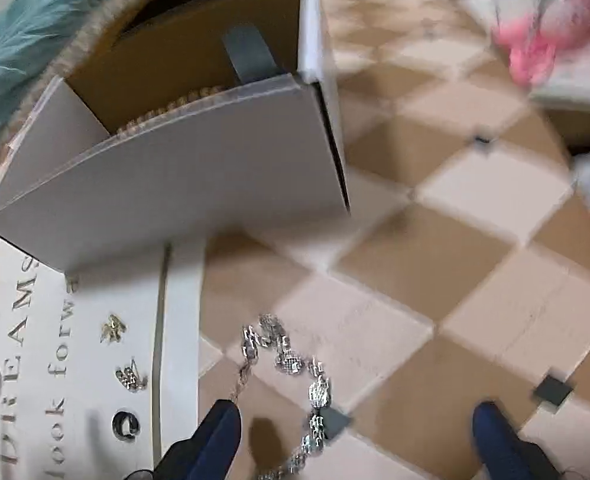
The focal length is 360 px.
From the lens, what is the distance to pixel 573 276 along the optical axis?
117 mm

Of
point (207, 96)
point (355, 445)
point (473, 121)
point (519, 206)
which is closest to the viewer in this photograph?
point (355, 445)

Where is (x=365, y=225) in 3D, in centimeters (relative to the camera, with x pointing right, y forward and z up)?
(3.0, 15.5, 0.6)

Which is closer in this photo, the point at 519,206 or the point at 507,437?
the point at 507,437

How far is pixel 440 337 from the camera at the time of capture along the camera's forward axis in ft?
0.401

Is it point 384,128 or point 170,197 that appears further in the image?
point 384,128

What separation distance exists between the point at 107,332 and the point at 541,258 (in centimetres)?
20.6

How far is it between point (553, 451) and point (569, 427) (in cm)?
1.1

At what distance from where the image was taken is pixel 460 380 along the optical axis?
0.112 meters

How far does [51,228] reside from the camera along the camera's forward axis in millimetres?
155

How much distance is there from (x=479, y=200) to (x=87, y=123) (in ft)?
0.846

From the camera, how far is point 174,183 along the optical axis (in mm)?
139

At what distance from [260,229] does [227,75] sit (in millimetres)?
120

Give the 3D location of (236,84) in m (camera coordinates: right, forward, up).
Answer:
(-0.041, 0.227, 0.105)

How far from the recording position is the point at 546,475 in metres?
0.053

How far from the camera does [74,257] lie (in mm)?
182

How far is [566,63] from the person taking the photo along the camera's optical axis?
1.764ft

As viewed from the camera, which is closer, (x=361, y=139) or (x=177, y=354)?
(x=177, y=354)

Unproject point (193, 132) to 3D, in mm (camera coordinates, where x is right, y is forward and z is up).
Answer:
(-35, 117, 37)

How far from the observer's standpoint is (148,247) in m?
0.181

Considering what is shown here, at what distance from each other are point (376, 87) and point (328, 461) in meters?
0.196

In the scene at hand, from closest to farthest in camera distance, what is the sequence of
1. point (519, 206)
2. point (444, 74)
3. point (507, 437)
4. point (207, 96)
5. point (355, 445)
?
point (507, 437), point (355, 445), point (519, 206), point (444, 74), point (207, 96)

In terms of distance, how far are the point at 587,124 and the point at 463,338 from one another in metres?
0.694
